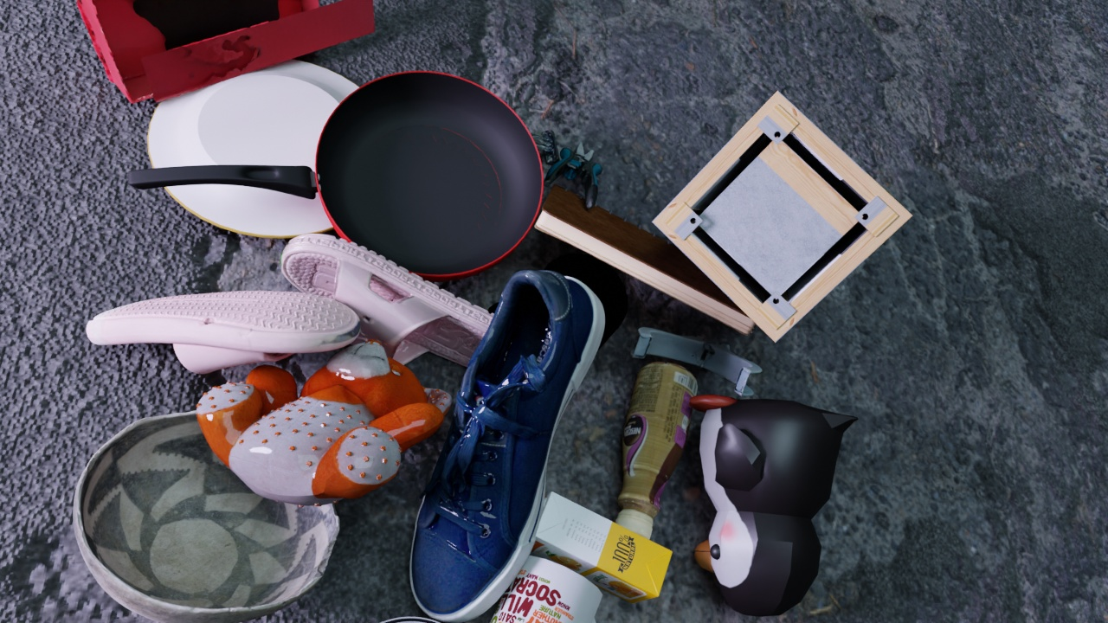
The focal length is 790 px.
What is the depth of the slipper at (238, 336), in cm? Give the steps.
Opposite edges: (88, 340), (359, 319)
Real size parallel to the image plane ~ 21.6 cm
Size in the image = sqrt((359 - 88)**2 + (340 - 319)**2) = 272 px
Depth = focal length * real size / size in the image = 790 * 21.6 / 272 = 62.7 cm
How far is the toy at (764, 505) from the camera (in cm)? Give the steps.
Opposite edges: (774, 399), (774, 615)
Real size parallel to the image plane ~ 19.1 cm
Size in the image = 615 - 399 = 216 px
Depth = focal length * real size / size in the image = 790 * 19.1 / 216 = 69.9 cm
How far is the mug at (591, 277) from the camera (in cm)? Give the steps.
Opposite edges: (563, 253), (619, 327)
Real size parallel to the image plane ~ 8.7 cm
Size in the image = sqrt((619 - 563)**2 + (327 - 253)**2) = 93 px
Depth = focal length * real size / size in the image = 790 * 8.7 / 93 = 73.9 cm
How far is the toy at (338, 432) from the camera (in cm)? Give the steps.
Opposite edges: (214, 453), (449, 397)
Real size parallel to the image plane ~ 18.8 cm
Size in the image = sqrt((449 - 214)**2 + (453 - 397)**2) = 242 px
Depth = focal length * real size / size in the image = 790 * 18.8 / 242 = 61.4 cm
